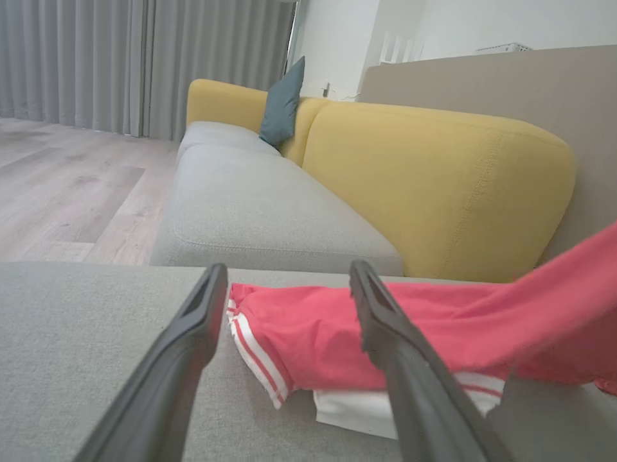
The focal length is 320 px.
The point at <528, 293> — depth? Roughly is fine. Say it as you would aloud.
Twenty-three centimetres.
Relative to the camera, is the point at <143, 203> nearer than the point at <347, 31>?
Yes.
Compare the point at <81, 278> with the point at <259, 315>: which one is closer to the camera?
The point at <259, 315>.
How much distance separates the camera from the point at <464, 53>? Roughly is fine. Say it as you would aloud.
One hundred forty-nine centimetres.
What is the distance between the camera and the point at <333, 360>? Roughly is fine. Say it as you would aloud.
Twenty-three centimetres.
